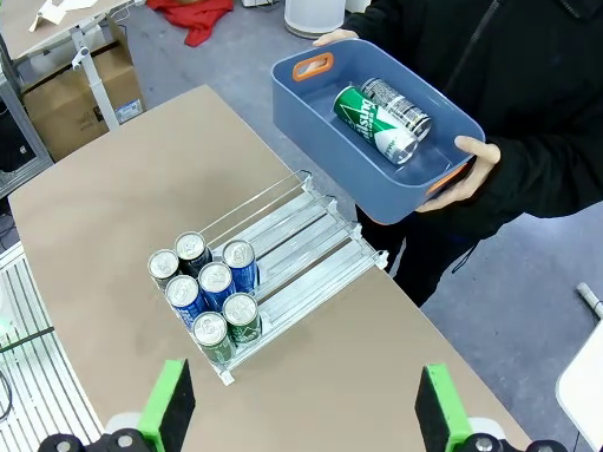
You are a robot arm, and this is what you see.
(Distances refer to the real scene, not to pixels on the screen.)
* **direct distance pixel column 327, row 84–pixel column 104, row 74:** 161 centimeters
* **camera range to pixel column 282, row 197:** 89 centimeters
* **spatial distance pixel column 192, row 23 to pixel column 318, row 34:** 85 centimeters
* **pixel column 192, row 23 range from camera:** 260 centimeters
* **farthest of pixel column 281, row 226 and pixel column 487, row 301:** pixel column 487, row 301
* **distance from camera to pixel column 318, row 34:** 254 centimeters
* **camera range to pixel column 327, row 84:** 68 centimeters
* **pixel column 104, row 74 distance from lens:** 184 centimeters
